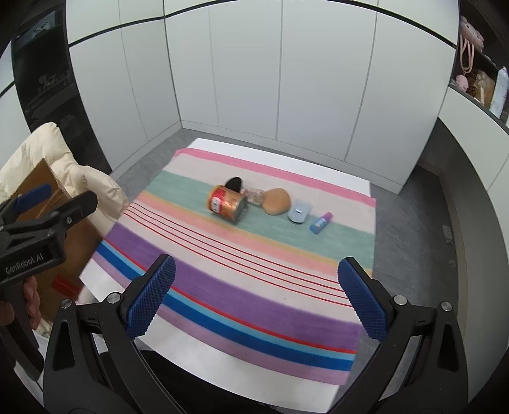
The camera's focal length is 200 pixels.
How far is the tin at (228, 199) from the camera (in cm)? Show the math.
True span ≈ 5.4 cm
Edge pixels: (220, 215), (233, 190)
Span in pixels = √((233 - 220)² + (215 - 190)²) = 28 px
Depth = focal length · true span / span in pixels = 200 · 5.4 / 28 = 38.6 cm
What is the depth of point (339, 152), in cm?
110.0
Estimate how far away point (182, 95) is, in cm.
133.3
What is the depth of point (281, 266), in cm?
32.7
